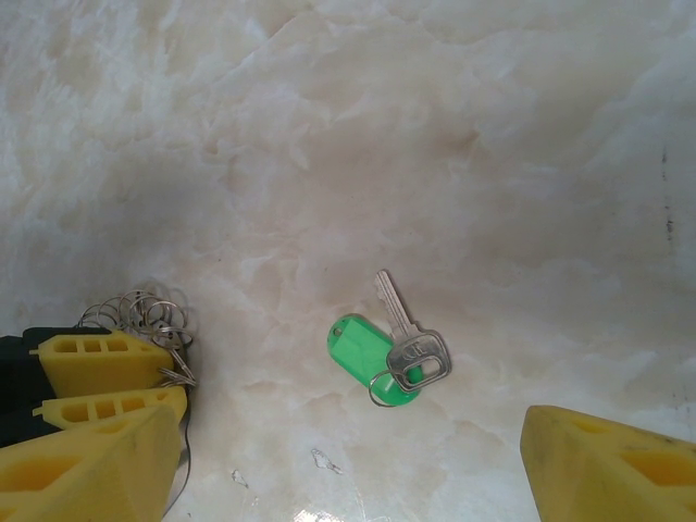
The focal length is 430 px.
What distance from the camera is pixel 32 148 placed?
0.375 meters

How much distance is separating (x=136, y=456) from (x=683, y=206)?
174 millimetres

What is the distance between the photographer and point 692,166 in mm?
143

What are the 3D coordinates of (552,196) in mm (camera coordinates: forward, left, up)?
(163, -78, 27)

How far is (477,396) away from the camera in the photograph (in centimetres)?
16.5

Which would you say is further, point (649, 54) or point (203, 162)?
point (203, 162)

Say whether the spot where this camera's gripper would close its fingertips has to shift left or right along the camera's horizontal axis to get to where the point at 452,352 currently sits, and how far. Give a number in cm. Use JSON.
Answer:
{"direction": "right", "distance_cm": 4.1}

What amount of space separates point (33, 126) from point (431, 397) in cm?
41.8

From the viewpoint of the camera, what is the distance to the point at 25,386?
0.198 metres

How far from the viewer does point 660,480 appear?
72 millimetres

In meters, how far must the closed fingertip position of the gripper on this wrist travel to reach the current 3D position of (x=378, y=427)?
0.096

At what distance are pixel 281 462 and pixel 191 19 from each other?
28.6 centimetres

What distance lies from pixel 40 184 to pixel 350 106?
0.298m

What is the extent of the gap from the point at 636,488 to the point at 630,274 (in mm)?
108

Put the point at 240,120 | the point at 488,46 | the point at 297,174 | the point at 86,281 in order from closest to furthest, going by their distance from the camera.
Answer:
1. the point at 488,46
2. the point at 297,174
3. the point at 240,120
4. the point at 86,281

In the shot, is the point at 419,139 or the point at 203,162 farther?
the point at 203,162

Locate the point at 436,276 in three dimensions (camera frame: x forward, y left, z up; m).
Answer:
(0.180, -0.037, -0.005)

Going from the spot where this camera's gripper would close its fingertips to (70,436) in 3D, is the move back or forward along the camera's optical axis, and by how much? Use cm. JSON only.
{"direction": "back", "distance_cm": 1.8}

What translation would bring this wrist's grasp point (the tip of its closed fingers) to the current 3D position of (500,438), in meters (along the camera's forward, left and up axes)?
(0.066, -0.056, -0.029)

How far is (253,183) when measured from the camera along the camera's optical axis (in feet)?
0.784

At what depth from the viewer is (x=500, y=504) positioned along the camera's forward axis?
15.6 cm

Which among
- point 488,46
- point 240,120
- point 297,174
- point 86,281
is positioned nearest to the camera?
point 488,46

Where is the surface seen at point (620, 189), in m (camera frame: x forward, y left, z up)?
(0.152, -0.098, 0.027)

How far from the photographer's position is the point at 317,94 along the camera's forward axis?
0.226m

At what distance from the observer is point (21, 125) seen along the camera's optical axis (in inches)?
15.45

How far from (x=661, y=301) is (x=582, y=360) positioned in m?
0.032

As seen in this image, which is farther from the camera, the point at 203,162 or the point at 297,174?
the point at 203,162
